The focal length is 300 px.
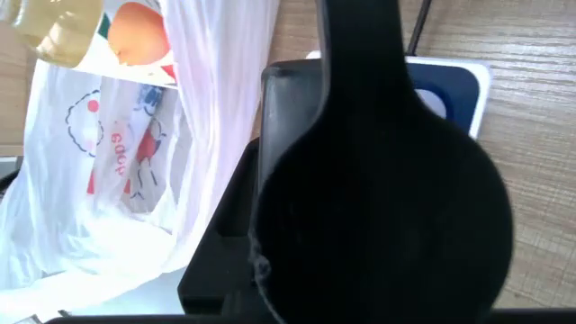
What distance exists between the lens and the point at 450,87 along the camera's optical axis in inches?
5.41

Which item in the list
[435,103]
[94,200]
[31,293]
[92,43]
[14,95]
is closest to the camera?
[435,103]

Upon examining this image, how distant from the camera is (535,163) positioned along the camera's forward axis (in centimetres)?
17.6

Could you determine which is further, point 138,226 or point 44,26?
point 138,226

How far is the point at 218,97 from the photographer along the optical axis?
20.2 centimetres

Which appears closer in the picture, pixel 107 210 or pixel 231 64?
pixel 231 64

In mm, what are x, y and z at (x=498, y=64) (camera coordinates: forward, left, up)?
(184, -133, 61)

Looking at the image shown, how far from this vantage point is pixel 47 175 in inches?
10.69

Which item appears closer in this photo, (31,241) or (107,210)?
(31,241)

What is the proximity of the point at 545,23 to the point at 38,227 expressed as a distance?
0.419 m

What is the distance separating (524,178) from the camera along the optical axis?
0.178m

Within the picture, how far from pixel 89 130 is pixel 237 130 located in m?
0.174

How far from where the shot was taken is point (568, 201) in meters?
0.169

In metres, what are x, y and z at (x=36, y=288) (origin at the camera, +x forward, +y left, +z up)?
(0.242, 0.207, -0.106)

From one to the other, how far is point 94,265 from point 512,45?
37.6 centimetres

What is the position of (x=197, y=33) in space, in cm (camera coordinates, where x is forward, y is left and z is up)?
(18.4, 5.6, 7.9)

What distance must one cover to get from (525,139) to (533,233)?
2.26 inches

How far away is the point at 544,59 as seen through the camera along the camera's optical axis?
0.174 meters

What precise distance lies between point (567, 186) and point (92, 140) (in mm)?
387

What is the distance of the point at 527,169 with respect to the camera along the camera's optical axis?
0.581 ft

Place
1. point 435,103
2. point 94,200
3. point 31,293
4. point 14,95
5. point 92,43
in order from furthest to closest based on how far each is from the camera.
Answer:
point 14,95 → point 94,200 → point 31,293 → point 92,43 → point 435,103

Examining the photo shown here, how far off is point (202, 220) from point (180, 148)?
0.342ft

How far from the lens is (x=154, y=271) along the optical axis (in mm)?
246
